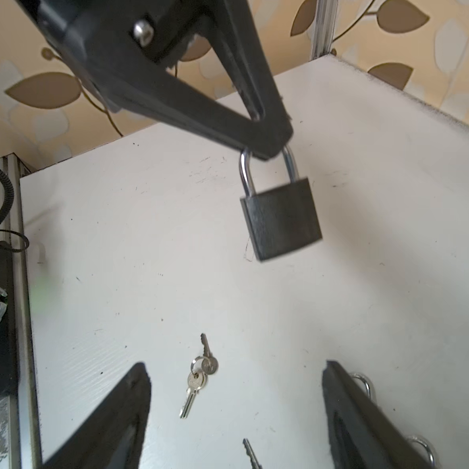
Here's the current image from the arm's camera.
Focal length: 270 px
**Question:** Relative to my fingertips, how far to the side is the black padlock?
**Answer:** right 0.020 m

**Question:** The black padlock — how far ahead of the fingertips along the approach axis?
**Answer:** about 0.041 m

**Question:** on the wrist cam picture how far up or down is the black padlock from where the fingers aim
**Answer:** up 0.037 m

